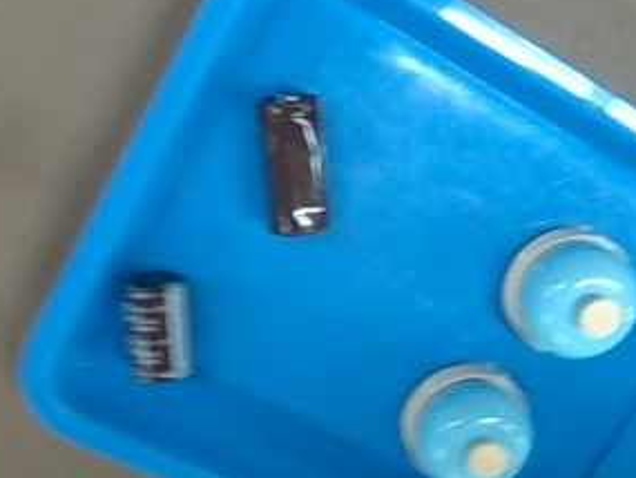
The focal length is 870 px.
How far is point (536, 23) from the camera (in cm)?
40.8
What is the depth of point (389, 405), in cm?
45.6
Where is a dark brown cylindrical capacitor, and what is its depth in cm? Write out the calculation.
Location: (293, 112)
Edge pixels: (288, 94), (302, 236)
Apparent size = sqrt((302 - 288)^2 + (236 - 94)^2) = 143 px
Actual size ≈ 6.4 cm
Distance = focal length * actual size / apparent size = 870 * 6.4 / 143 = 38.9 cm
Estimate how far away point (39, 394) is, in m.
0.398
